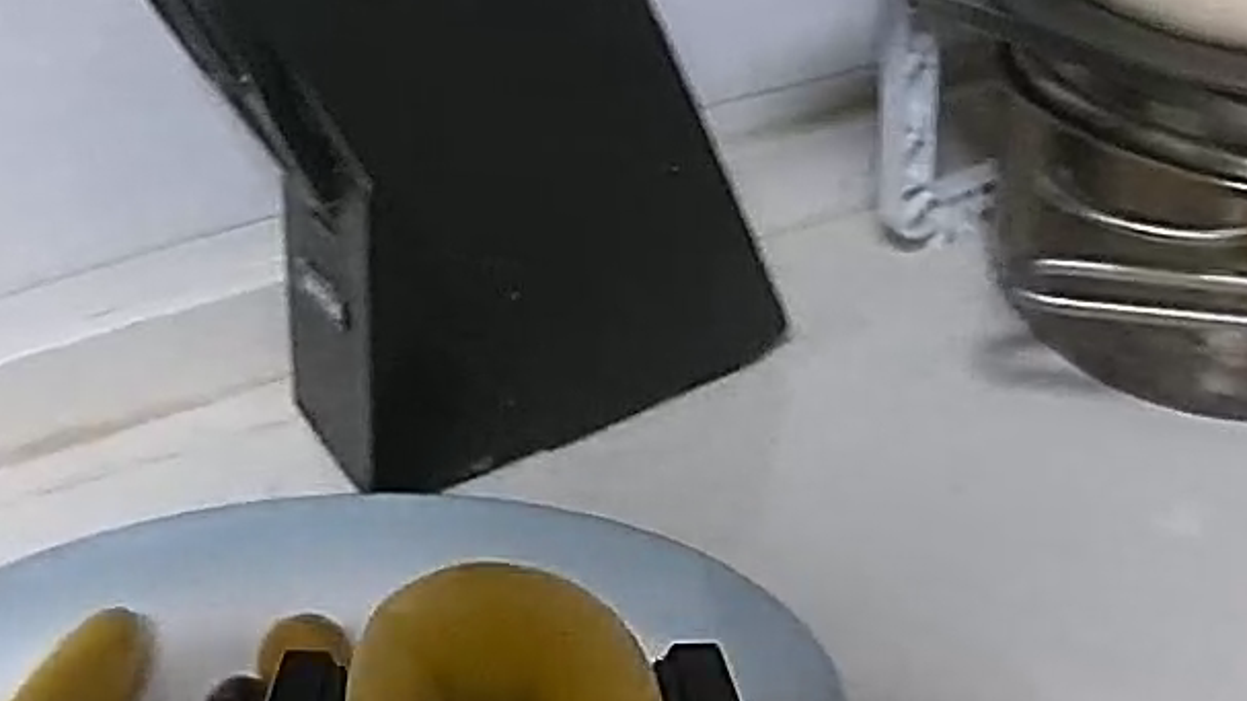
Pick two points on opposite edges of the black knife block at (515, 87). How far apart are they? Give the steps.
True size ≈ 12.5 cm
Endpoints: (284, 186), (658, 26)
Size in the image = √((658 − 284)² + (186 − 26)²) = 407 px
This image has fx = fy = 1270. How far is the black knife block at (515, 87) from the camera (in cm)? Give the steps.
Depth = focal length × true size / size in the image = 1270 × 12.5 / 407 = 39.0 cm
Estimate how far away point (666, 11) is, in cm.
50.4
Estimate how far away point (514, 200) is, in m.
0.388
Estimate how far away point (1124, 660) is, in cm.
32.6
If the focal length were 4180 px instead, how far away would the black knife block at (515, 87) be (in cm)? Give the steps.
Depth = focal length × true size / size in the image = 4180 × 12.5 / 407 = 128.4 cm
